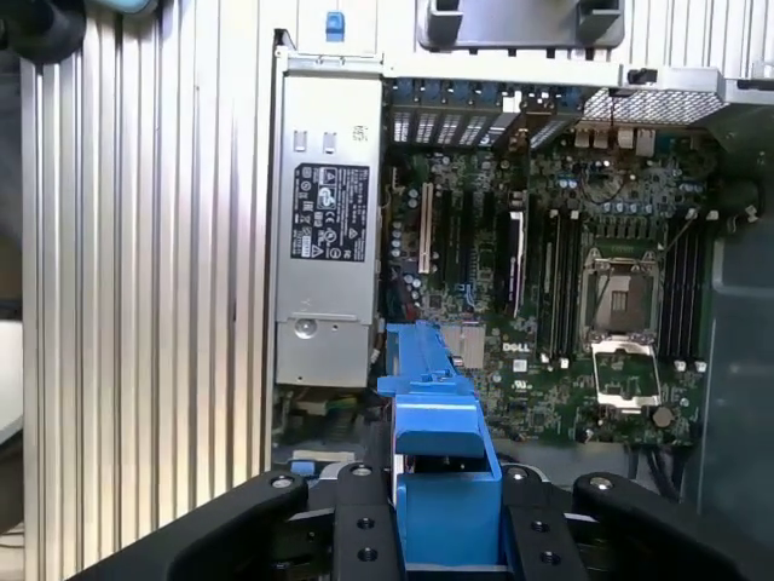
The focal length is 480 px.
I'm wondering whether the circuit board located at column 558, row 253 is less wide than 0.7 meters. Yes.
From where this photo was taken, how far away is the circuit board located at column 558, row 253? About 469 millimeters.
